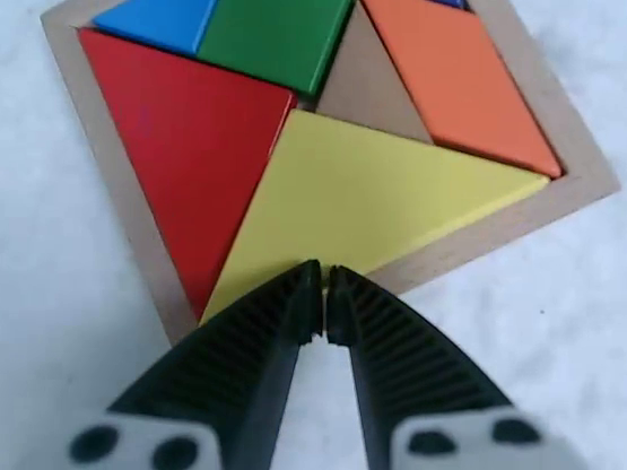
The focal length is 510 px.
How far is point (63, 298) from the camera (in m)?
0.148
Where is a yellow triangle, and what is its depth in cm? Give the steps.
Position in the image: (368, 193)
Edge pixels: (337, 120), (380, 266)
Size in pixels = √((380 - 337)² + (266 - 120)²) = 152 px
Physical size ≈ 4.2 cm
Distance from the camera = focal length × physical size / size in pixels = 510 × 4.2 / 152 = 14.1 cm
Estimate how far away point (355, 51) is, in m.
0.144
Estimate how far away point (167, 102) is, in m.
0.148
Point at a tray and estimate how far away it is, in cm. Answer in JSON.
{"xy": [123, 170], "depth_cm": 14.8}
